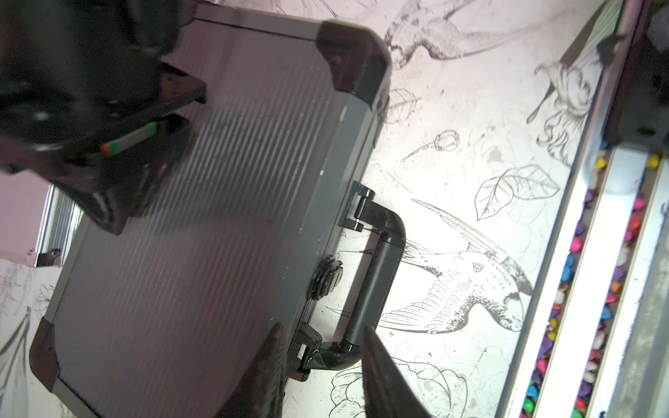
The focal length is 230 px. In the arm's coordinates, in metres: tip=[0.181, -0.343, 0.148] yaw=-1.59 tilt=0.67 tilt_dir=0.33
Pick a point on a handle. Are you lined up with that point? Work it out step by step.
Handle: pixel (376, 275)
Going straight down, the gripper lands at: (360, 282)
Error right in the picture ≈ 0.017 m
Error up in the picture ≈ 0.009 m
Picture right, in the arm's axes = (cos(yaw), sin(yaw)) = (cos(-1.59), sin(-1.59)) = (-0.019, -1.000)
Picture up, in the arm's axes = (-sin(yaw), cos(yaw)) = (1.000, -0.019)
Move = error right * picture right + error up * picture up = 0.017 * (-0.019, -1.000) + 0.009 * (1.000, -0.019) = (0.009, -0.017) m
New position = tip + move = (0.181, -0.343) + (0.009, -0.017) = (0.190, -0.360) m
Length of the move = sqrt(0.009^2 + (-0.017)^2) = 0.019 m
Lined up (within 0.02 m)? 0.019 < 0.02, so yes
